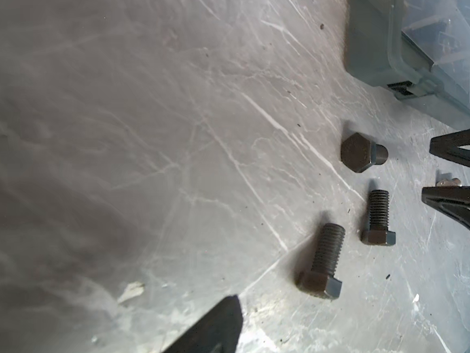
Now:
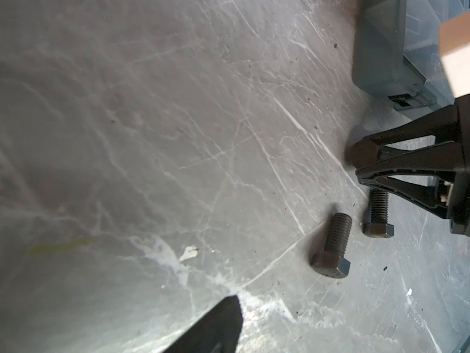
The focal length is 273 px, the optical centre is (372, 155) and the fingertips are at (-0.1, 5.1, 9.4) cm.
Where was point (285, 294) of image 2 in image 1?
[265, 321]
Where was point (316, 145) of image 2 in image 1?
[299, 146]
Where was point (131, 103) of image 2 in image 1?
[32, 110]
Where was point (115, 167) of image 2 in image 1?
[13, 196]
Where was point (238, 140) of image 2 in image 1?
[194, 147]
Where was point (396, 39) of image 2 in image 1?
[393, 15]
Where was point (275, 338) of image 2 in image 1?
out of view
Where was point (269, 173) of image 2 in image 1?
[239, 184]
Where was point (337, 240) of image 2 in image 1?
[327, 256]
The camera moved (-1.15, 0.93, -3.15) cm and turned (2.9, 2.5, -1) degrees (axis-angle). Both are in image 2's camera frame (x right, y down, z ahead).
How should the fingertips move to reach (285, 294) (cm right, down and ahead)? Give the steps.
Match in image 1: (265, 321)
Lens distortion: small
Without the rotation = (265, 321) rotated by (-2.9, -2.5, 1) degrees = (244, 342)
Disparity in y = 342 - 294 = 48 px
Pixels from centre = 342 - 155 = 187 px
Depth = (focal length × move down - pixels from centre × move ahead) / disparity = (273 × 0.93 - 187 × (-3.15)) / 48 = (253.89 - (-589.05)) / 48 = 842.94 / 48 = 17.6 cm
Right of the camera ≈ -5.6 cm
Down from the camera ≈ 8.3 cm
From the fingertips = (right, down, depth) - fingertips = (-5.6, 8.3, 17.6) - (-0.1, 5.1, 9.4) = (-5.5, 3.2, 8.2) cm
Would the fingertips close on that exact spot? no
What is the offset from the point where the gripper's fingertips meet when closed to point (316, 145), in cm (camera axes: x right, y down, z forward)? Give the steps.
Match in image 1: (299, 146)
Lens distortion: small
Without the rotation = (299, 146) rotated by (-2.9, -2.5, 1) degrees = (286, 158)
Disparity in x = 286 - 316 = -30 px
Pixels from centre = 286 - 372 = -86 px
Depth = (focal length × move right - pixels from centre × move ahead) / disparity = (273 × (-1.15) - (-86) × (-3.15)) / (-30) = (-313.95 - 270.9) / (-30) = -584.85 / (-30) = 19.5 cm
Right of the camera = (x - centre x) × depth / focal length = (316 - 372) × 19.5 / 273 = -4.0 cm
Down from the camera = (y - centre y) × depth / focal length = (145 - 155) × 19.5 / 273 = -0.7 cm
From the fingertips = (right, down, depth) - fingertips = (-4.0, -0.7, 19.5) - (-0.1, 5.1, 9.4) = (-3.9, -5.8, 10.1) cm
Would the fingertips close on that exact spot? no
